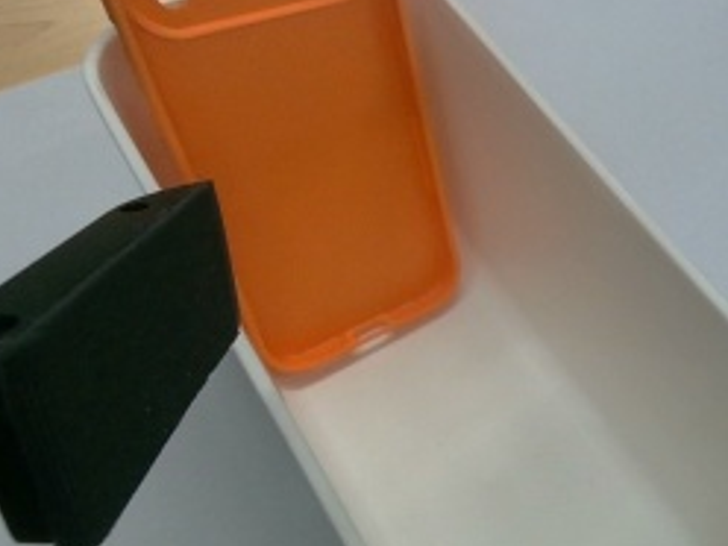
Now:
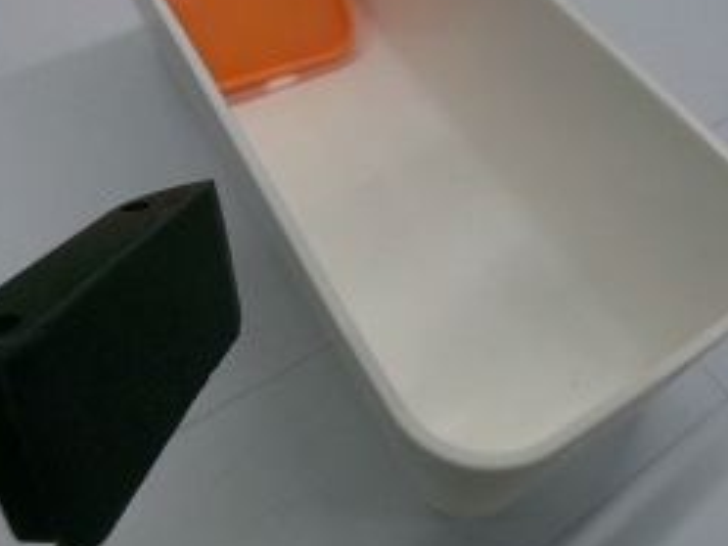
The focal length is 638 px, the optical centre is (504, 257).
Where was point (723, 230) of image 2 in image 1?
out of view
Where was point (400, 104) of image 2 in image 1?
[514, 365]
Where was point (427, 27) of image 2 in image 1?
[566, 305]
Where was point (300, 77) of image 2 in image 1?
[395, 333]
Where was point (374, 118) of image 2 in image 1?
[485, 390]
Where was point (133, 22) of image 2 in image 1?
hidden
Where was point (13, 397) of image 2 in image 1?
on the gripper
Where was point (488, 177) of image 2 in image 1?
[630, 476]
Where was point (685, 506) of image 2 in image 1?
out of view
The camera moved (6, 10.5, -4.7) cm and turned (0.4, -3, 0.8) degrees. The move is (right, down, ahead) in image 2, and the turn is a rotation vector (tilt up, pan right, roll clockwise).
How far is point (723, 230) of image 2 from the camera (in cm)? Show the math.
Match in image 1: out of view, so can't triangulate
Depth: about 15.7 cm
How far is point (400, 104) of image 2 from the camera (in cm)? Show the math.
Match in image 1: (514, 365)
Lens distortion: small
With the camera's turn undone = (514, 365) rotated by (-0.4, 3, -0.8) degrees = (549, 369)
Shift in y = 369 - 104 = 265 px
Pixels from centre = 369 - 257 = 112 px
Depth = (focal length * move down - pixels from centre * move ahead) / shift = (638 * 10.5 - 112 * (-4.7)) / 265 = (6699 - (-526.4)) / 265 = 7225.4 / 265 = 27.3 cm
